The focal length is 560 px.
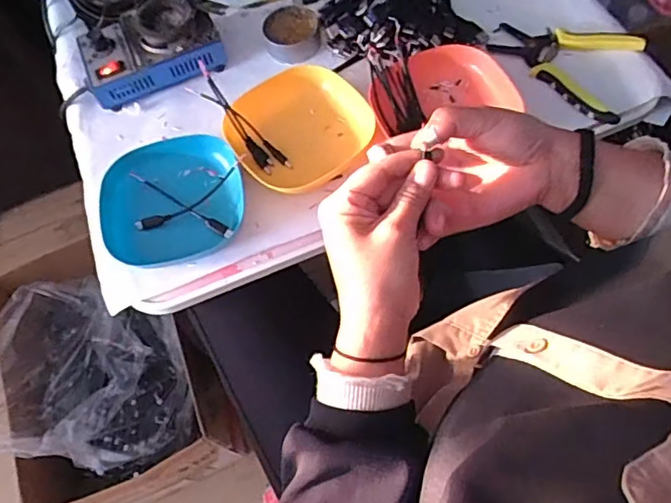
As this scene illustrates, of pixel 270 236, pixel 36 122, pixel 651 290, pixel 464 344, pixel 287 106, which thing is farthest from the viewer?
pixel 36 122

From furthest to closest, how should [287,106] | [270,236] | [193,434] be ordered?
[193,434]
[287,106]
[270,236]

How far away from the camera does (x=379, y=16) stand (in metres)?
0.614

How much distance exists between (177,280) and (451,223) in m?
0.264

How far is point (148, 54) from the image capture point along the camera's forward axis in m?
0.614

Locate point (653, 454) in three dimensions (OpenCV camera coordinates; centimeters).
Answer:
(10.8, 6.9, 19.1)

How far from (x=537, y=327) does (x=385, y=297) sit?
0.095 meters

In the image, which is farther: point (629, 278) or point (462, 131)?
point (462, 131)

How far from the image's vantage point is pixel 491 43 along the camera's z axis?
616 mm

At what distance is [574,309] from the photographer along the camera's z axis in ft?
1.138

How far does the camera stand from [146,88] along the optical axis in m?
0.623

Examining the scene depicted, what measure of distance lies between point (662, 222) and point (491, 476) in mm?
255

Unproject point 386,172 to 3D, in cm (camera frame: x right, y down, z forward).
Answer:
(3.4, -5.2, 37.4)

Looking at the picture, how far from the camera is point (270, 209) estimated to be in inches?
21.87

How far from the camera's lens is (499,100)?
59.0cm

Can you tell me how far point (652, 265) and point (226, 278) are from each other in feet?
1.151

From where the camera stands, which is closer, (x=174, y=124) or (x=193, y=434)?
(x=174, y=124)

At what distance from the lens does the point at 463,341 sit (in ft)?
1.413

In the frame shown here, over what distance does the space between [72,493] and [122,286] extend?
399mm

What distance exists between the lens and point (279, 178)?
0.575m

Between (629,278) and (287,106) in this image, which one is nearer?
(629,278)

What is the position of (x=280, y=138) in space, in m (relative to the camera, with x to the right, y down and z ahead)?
(-0.057, -0.117, 0.584)

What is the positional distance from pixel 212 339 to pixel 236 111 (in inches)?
9.18
